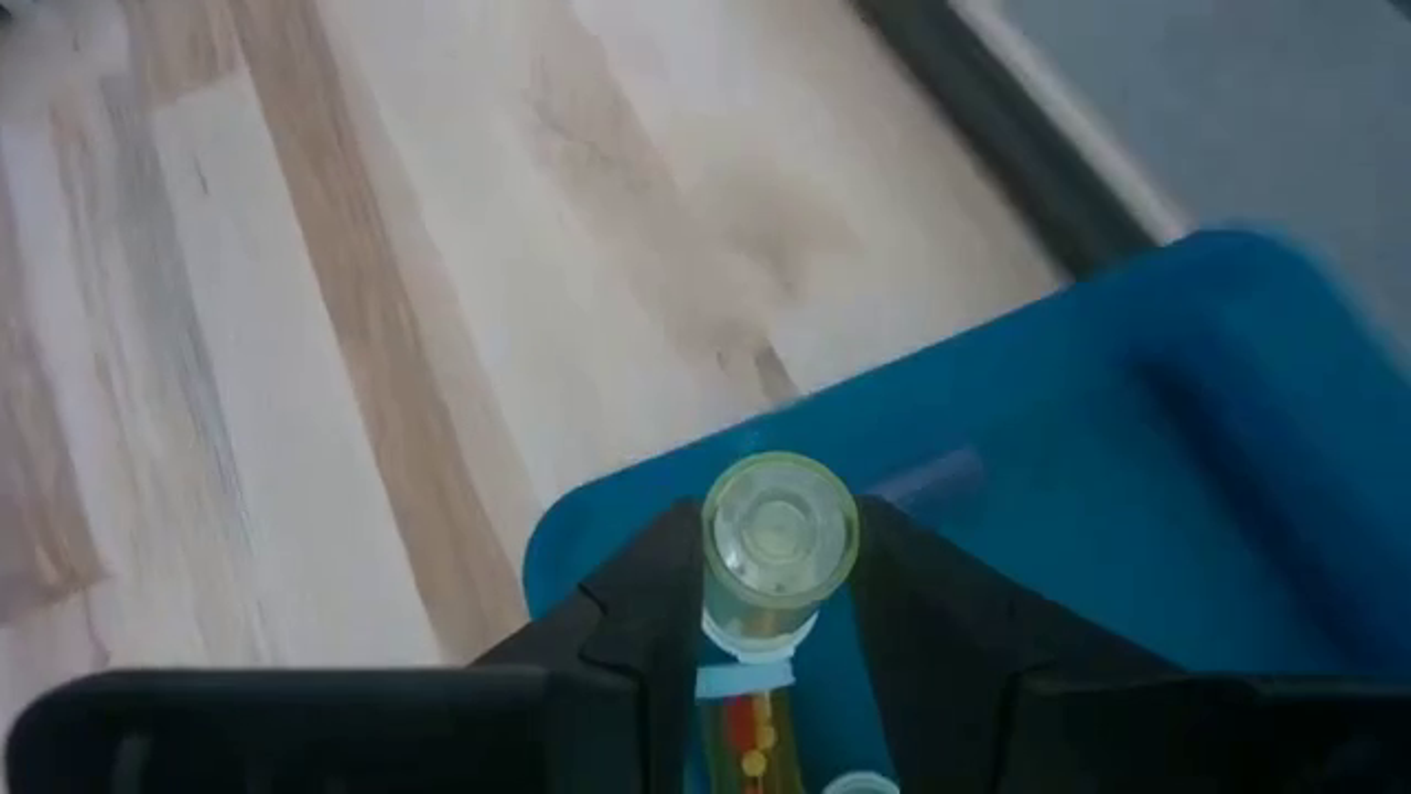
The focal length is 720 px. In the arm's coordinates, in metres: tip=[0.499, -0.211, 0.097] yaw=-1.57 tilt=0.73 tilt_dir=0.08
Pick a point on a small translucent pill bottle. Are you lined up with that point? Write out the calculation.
Small translucent pill bottle: at (777, 537)
Spot straight below the gripper: (776, 522)
Error right in the image: about 0.000 m
Error up in the image: about -0.004 m
Image right, in the arm's axes = (cos(yaw), sin(yaw)) = (cos(-1.57), sin(-1.57)) = (0.001, -1.000)
Image up, in the arm's axes = (-sin(yaw), cos(yaw)) = (1.000, 0.001)
Move = error right * image right + error up * image up = 0.000 * (0.001, -1.000) + (-0.004) * (1.000, 0.001) = (-0.004, 0.000) m
New position = tip + move = (0.499, -0.211) + (-0.004, 0.000) = (0.495, -0.211) m
Length of the move = sqrt((-0.004)^2 + 0.000^2) = 0.004 m
Lined up (within 0.02 m)? 0.004 < 0.02, so yes
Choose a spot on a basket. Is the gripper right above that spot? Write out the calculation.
Basket: at (1059, 462)
Spot straight below the gripper: (776, 522)
Error right in the image: about 0.085 m
Error up in the image: about 0.037 m
Image right, in the arm's axes = (cos(yaw), sin(yaw)) = (cos(-1.57), sin(-1.57)) = (0.001, -1.000)
Image up, in the arm's axes = (-sin(yaw), cos(yaw)) = (1.000, 0.001)
Move = error right * image right + error up * image up = 0.085 * (0.001, -1.000) + 0.037 * (1.000, 0.001) = (0.037, -0.085) m
New position = tip + move = (0.499, -0.211) + (0.037, -0.085) = (0.536, -0.296) m
Length of the move = sqrt(0.037^2 + (-0.085)^2) = 0.093 m
Lined up (within 0.02 m)? 0.093 >= 0.02, so no
